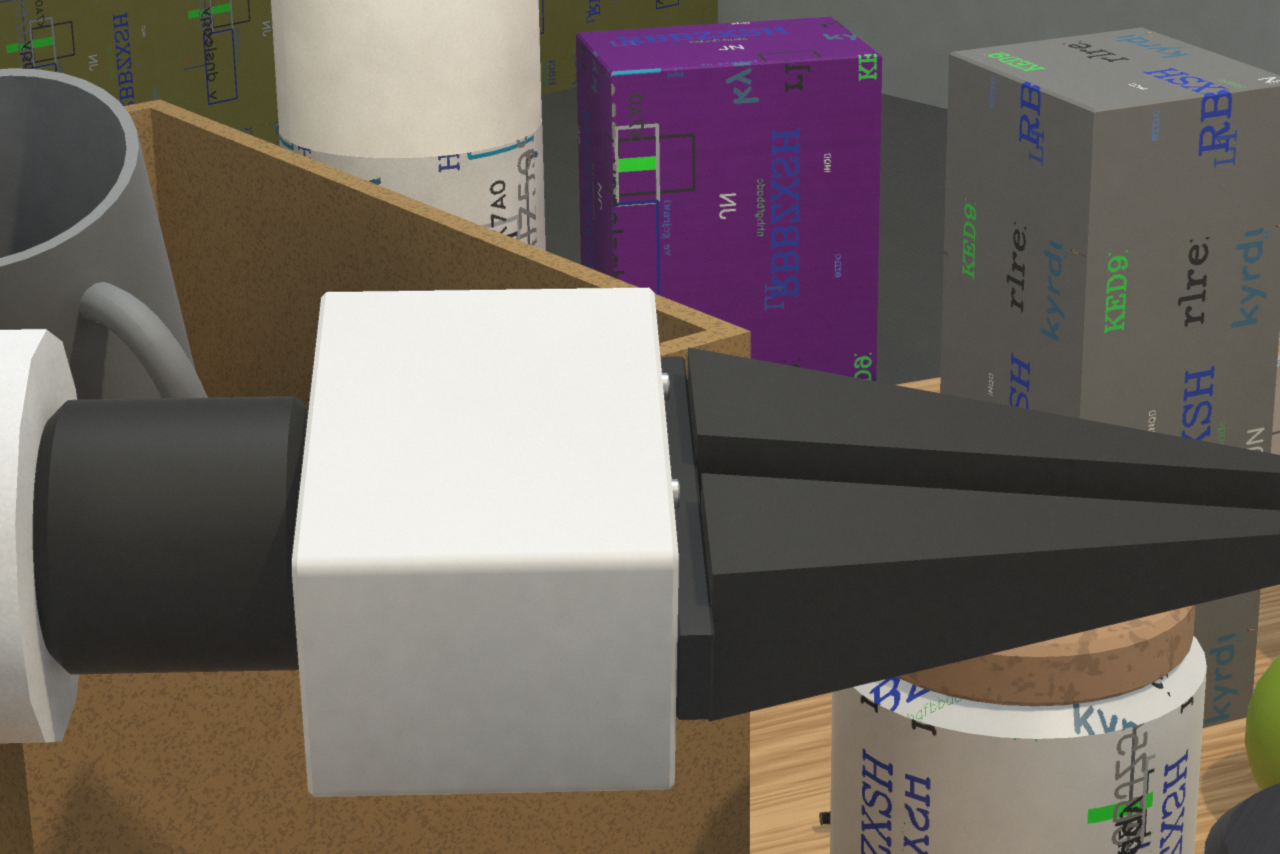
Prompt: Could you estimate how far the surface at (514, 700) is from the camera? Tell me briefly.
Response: Roughly 0.450 metres.

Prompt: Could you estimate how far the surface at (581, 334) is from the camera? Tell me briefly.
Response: Roughly 0.494 metres.

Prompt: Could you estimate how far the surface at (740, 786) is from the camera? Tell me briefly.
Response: Roughly 0.724 metres.

